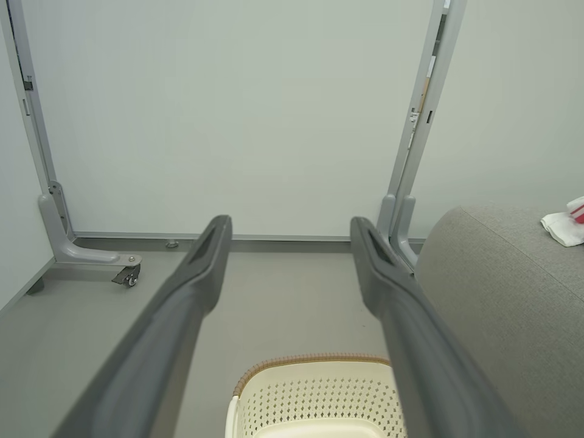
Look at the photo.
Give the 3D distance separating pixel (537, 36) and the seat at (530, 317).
around 773 mm
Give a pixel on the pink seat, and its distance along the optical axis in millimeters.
I don't see any pink seat in this image.
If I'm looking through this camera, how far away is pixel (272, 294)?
around 834 mm
